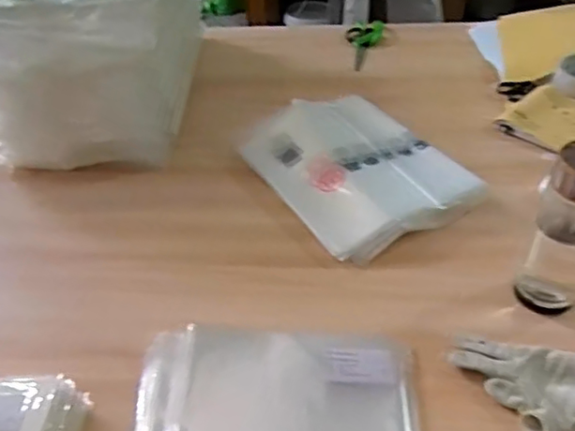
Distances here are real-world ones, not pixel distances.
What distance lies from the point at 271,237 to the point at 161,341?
0.213 m

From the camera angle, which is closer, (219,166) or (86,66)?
(86,66)

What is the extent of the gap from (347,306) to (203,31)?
0.745m

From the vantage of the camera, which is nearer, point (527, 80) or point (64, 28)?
point (64, 28)

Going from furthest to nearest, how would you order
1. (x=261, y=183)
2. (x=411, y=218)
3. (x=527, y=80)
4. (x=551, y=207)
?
1. (x=527, y=80)
2. (x=261, y=183)
3. (x=411, y=218)
4. (x=551, y=207)

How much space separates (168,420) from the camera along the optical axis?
56.1 cm

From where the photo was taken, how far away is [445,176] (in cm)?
80.3

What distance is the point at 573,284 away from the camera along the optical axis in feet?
2.069

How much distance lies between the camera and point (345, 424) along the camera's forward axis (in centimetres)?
55.0

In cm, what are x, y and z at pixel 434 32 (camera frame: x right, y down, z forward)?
(29.2, -36.5, 121.6)

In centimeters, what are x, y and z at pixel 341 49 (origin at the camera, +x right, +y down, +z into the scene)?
(10.4, -32.2, 116.9)

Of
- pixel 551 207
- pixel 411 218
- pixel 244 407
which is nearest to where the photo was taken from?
pixel 244 407

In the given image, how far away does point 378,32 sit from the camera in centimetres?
118.4

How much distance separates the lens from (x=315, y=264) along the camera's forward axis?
0.731 meters

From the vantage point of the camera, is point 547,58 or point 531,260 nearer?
point 531,260

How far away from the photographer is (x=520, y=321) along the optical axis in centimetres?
65.8

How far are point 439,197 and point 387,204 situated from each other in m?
0.067

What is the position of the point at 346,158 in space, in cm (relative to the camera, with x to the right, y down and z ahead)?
(8.3, -8.0, 84.6)

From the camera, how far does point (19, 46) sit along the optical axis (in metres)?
0.779

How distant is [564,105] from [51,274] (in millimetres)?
813

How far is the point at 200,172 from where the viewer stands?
91.3 centimetres

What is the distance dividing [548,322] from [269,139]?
465 millimetres

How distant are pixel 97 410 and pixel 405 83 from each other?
753 millimetres
